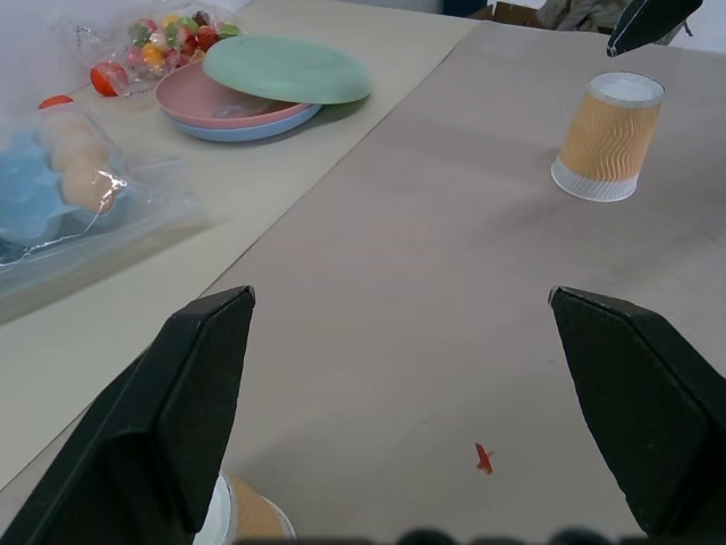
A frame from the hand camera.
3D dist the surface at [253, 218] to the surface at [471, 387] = 224 millimeters.
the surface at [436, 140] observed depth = 447 millimeters.
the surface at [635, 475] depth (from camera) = 72 millimeters.
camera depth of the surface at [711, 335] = 276 millimeters.
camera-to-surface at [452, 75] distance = 546 millimeters.
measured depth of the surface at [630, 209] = 363 millimeters.
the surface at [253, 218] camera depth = 376 millimeters.
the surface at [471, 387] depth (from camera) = 258 millimeters.
